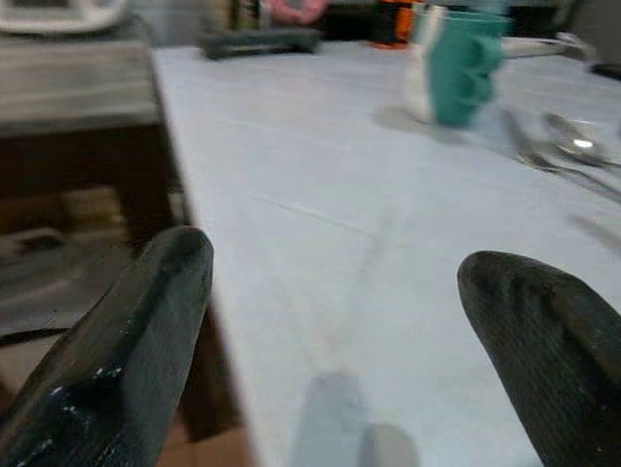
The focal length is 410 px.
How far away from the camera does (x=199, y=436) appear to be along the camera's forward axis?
2.784 ft

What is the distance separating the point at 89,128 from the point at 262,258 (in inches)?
11.69

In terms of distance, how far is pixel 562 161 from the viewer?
32.8 centimetres

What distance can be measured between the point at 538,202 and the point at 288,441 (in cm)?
23.1

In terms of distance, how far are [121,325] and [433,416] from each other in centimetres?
12.0

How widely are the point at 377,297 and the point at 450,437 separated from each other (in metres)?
0.07

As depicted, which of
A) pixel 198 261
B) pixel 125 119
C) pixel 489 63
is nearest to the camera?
pixel 198 261

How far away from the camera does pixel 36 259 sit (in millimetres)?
896

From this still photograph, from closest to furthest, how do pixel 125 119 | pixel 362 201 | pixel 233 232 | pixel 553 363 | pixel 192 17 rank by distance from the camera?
1. pixel 553 363
2. pixel 233 232
3. pixel 362 201
4. pixel 125 119
5. pixel 192 17

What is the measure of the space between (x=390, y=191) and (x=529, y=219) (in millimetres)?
89

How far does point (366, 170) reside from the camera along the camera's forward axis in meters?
0.30

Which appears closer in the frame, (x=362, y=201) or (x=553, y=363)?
(x=553, y=363)

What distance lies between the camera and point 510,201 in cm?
27.3

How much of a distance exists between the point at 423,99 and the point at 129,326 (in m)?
0.36

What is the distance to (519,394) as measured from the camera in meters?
0.08

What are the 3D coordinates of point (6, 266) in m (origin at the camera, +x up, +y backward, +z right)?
(-0.073, -0.885, -0.666)

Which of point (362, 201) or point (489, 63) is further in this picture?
point (489, 63)

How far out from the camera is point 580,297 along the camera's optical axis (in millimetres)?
70

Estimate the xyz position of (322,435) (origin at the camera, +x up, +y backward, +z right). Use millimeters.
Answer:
(-68, -136, 4)

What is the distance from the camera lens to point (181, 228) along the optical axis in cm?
9.7

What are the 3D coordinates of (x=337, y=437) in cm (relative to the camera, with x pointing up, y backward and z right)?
(-6.9, -13.6, 0.9)

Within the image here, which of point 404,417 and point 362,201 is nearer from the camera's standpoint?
point 404,417

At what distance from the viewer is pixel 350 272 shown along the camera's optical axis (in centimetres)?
20.7
